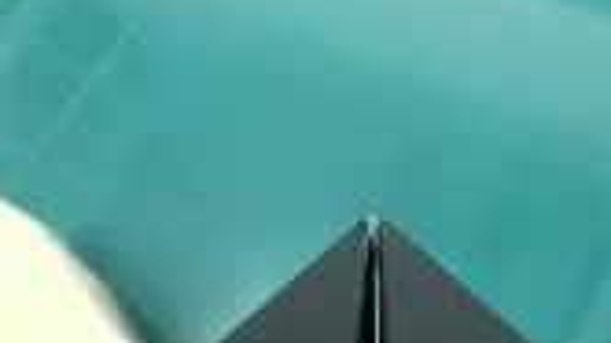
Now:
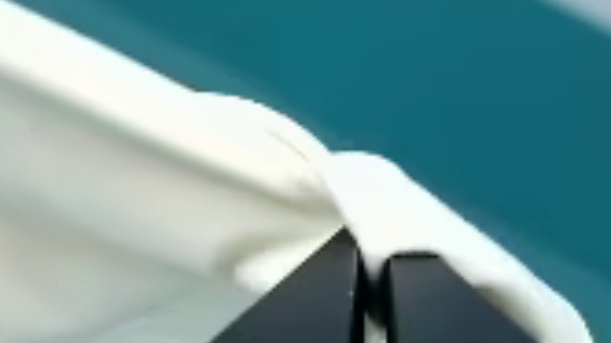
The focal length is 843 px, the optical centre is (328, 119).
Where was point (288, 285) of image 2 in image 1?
on the gripper
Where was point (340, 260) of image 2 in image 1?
on the gripper
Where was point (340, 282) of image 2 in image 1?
on the gripper
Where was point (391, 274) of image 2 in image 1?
on the gripper
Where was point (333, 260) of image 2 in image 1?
on the gripper
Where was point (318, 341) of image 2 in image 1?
on the gripper
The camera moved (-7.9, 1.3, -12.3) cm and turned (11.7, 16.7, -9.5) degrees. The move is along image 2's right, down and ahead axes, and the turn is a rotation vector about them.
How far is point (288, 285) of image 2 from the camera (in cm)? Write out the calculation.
In image 1: it moves with the camera, so can't triangulate
Depth ≈ 13.5 cm
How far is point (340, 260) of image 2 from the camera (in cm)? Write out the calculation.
In image 1: it moves with the camera, so can't triangulate
Depth ≈ 14.7 cm
